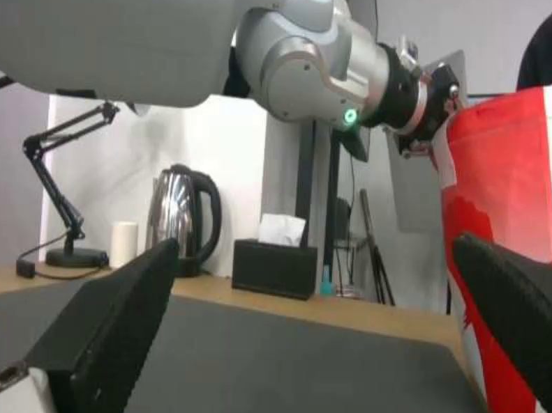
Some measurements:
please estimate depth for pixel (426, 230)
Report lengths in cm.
About 182 cm.
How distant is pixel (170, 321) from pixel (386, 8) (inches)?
About 122 in.
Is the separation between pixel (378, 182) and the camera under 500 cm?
Yes.
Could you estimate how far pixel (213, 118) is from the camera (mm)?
About 1015 mm.
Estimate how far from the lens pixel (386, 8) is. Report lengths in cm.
About 301 cm.
